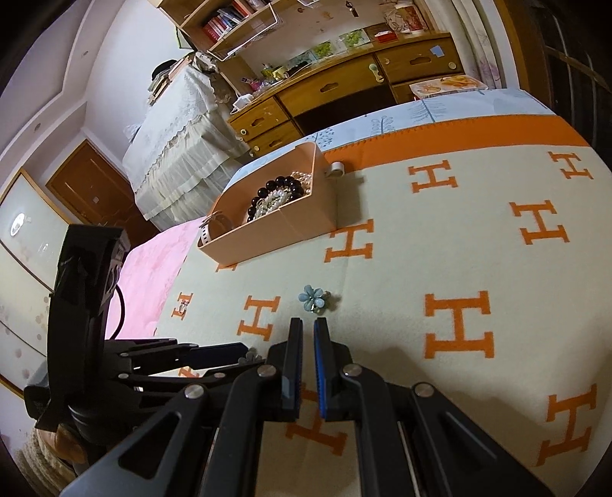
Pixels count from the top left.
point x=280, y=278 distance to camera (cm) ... 23.2
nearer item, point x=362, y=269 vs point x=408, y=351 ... point x=408, y=351
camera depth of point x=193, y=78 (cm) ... 93.2
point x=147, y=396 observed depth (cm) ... 8.0
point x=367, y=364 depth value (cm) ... 14.1
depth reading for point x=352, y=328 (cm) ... 16.2
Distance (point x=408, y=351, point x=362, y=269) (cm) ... 7.7
